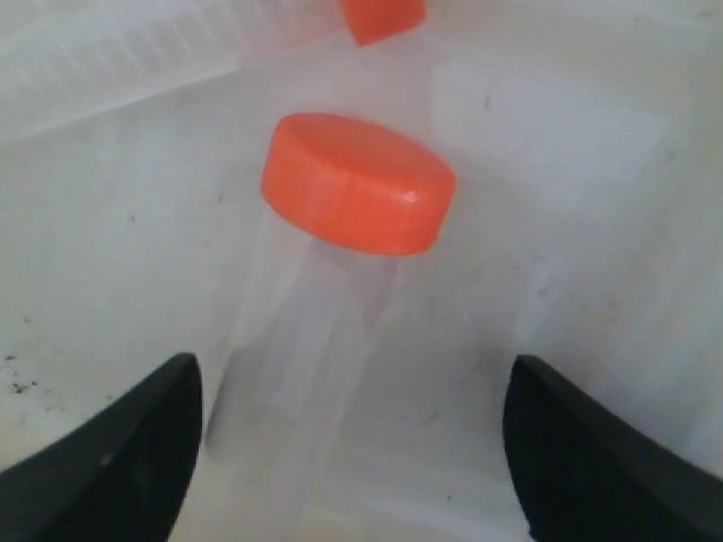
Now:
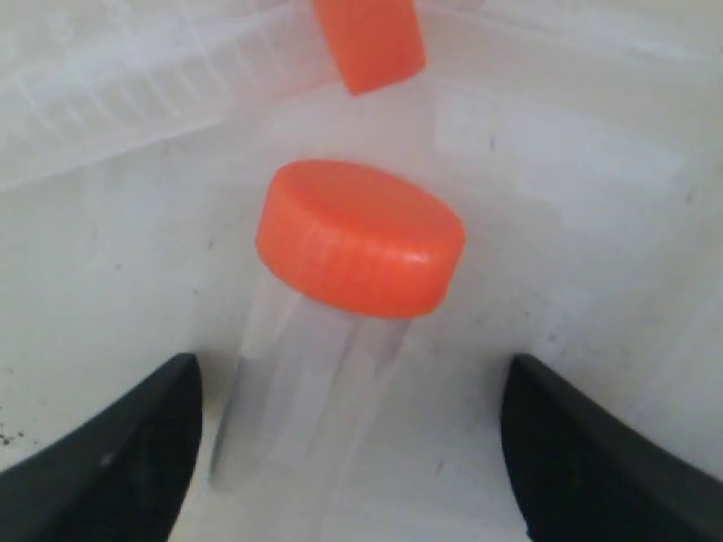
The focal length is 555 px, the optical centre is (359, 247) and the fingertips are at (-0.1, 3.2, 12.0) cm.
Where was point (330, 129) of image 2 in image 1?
[336, 85]
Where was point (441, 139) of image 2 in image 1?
[436, 98]
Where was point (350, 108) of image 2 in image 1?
[355, 66]
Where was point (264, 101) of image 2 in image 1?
[276, 54]
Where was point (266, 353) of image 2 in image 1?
[265, 297]
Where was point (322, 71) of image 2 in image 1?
[330, 26]
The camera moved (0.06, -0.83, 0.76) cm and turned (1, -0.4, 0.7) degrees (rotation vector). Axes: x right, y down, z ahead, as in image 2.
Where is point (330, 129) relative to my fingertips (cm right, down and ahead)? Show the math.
In image 1: (336, 85)
Lens distortion: small
Without the rotation = (336, 85) rotated by (-1, 0.4, -0.7) degrees = (338, 96)
Shift in y = 96 - 129 = -33 px
Pixels from centre = 96 - 247 = -151 px
Depth = (focal length * move down - pixels from centre * move ahead) / shift = (555 * (-0.83) - (-151) * 0.76) / (-33) = (-460.65 - (-114.76)) / (-33) = -345.89 / (-33) = 10.5 cm
Right of the camera = (x - centre x) * depth / focal length = (330 - 359) * 10.5 / 555 = -0.5 cm
Down from the camera = (y - centre y) * depth / focal length = (129 - 247) * 10.5 / 555 = -2.2 cm
From the fingertips = (right, down, depth) - fingertips = (-0.5, -2.2, 10.5) - (-0.1, 3.2, 12.0) = (-0.4, -5.4, -1.5) cm
Between the fingers? no
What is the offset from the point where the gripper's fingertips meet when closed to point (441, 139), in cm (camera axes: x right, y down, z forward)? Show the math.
In image 1: (436, 98)
Lens distortion: small
Without the rotation = (436, 98) rotated by (-1, 0.4, -0.7) degrees = (438, 107)
Shift in y = 107 - 139 = -32 px
Pixels from centre = 107 - 247 = -140 px
Depth = (focal length * move down - pixels from centre * move ahead) / shift = (555 * (-0.83) - (-140) * 0.76) / (-32) = (-460.65 - (-106.4)) / (-32) = -354.25 / (-32) = 11.1 cm
Right of the camera = (x - centre x) * depth / focal length = (441 - 359) * 11.1 / 555 = 1.6 cm
Down from the camera = (y - centre y) * depth / focal length = (139 - 247) * 11.1 / 555 = -2.2 cm
From the fingertips = (right, down, depth) - fingertips = (1.6, -2.2, 11.1) - (-0.1, 3.2, 12.0) = (1.7, -5.4, -0.9) cm
Between the fingers? no
